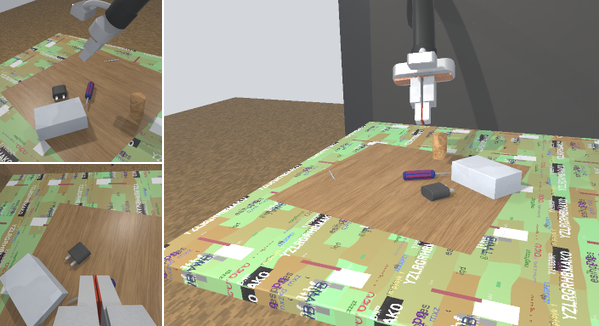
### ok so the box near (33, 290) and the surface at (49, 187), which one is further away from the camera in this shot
The surface at (49, 187)

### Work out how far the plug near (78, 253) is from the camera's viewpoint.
242mm

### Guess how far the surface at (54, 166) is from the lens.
2115mm

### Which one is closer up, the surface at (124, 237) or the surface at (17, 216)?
The surface at (124, 237)

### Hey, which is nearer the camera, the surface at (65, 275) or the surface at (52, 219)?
The surface at (65, 275)

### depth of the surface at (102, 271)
237mm

